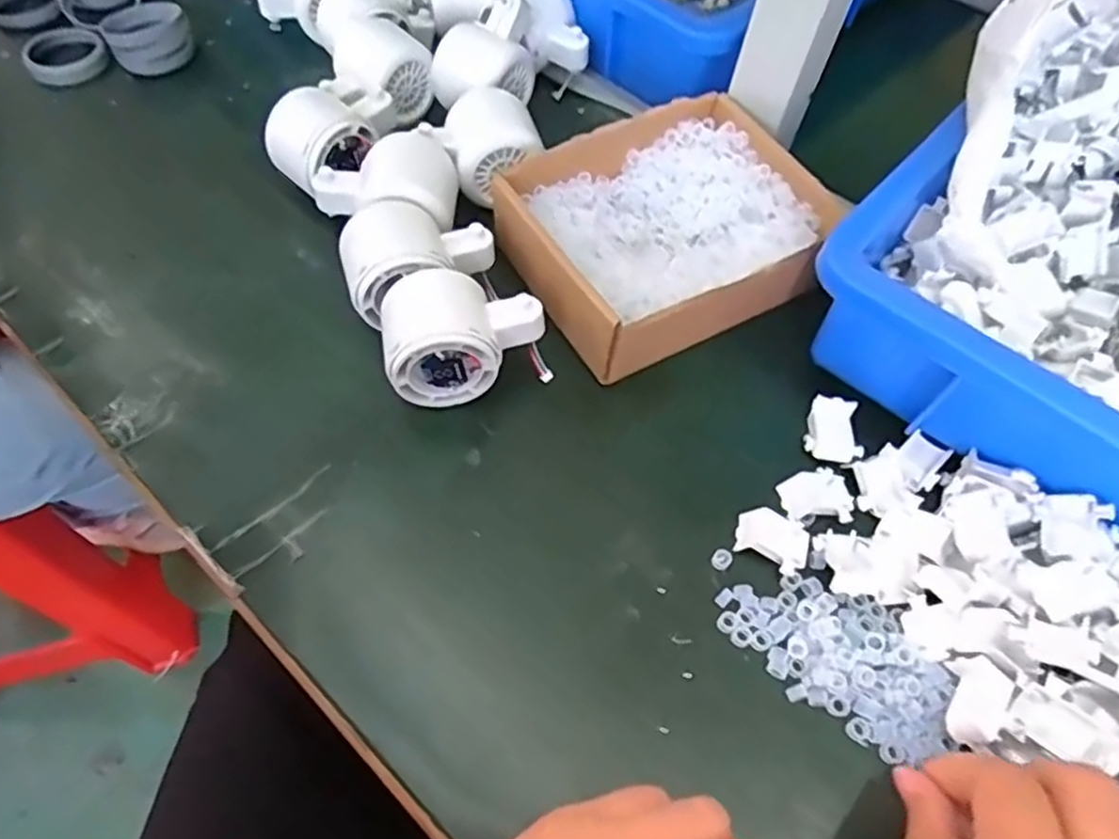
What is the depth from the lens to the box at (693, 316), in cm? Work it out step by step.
Edge pixels: (530, 290), (801, 163)
True size across the line of sight ≈ 17.9 cm
Apparent size = √((801 - 530)² + (290 - 163)²) = 299 px
Focal length ≈ 700 px
Distance from the camera = focal length × true size / apparent size = 700 × 17.9 / 299 = 41.9 cm
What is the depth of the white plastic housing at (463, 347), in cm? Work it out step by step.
Edge pixels: (381, 333), (544, 333)
True size across the line of sight ≈ 8.8 cm
Apparent size = 544 - 381 = 163 px
Distance from the camera = focal length × true size / apparent size = 700 × 8.8 / 163 = 37.8 cm
